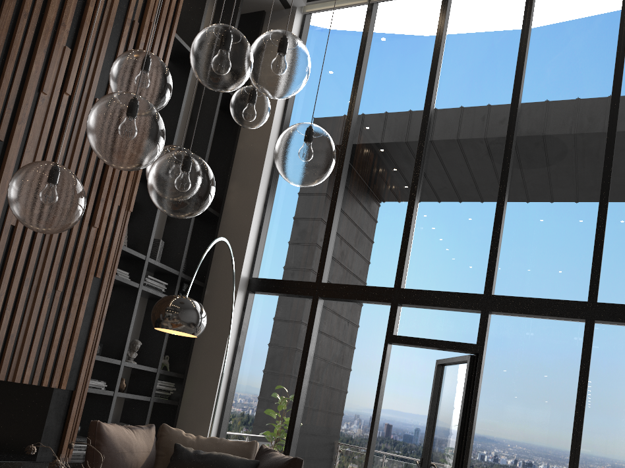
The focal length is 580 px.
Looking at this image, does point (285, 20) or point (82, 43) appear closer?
point (82, 43)

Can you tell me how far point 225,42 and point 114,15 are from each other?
3762 mm

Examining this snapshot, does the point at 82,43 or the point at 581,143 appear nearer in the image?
the point at 82,43

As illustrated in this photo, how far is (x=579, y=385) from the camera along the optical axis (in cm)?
461

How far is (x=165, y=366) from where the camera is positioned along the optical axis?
619cm

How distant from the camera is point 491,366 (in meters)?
5.06

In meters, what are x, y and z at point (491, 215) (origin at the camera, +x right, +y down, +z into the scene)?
(1.70, -0.17, 5.57)

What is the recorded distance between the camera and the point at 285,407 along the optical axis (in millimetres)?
5751

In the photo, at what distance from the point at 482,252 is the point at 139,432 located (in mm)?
3452

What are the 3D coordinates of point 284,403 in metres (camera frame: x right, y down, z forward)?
(-0.29, 1.74, 5.78)

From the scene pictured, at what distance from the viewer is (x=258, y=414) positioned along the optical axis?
5854mm

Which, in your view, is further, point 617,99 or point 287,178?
point 617,99

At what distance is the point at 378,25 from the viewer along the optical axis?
695 cm

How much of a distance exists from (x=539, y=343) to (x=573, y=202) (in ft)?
4.32

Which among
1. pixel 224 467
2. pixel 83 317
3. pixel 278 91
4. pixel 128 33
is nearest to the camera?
pixel 278 91

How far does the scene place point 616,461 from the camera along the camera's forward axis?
438 cm

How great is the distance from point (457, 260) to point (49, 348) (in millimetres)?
3669

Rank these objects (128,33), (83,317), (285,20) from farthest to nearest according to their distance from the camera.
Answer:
(285,20) > (128,33) > (83,317)

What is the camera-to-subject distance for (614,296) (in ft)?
15.9

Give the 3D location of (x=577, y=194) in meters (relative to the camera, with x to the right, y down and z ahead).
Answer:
(2.37, -0.34, 5.31)

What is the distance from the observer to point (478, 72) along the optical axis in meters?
6.18

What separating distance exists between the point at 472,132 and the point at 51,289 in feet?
13.7

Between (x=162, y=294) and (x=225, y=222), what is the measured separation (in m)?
1.21
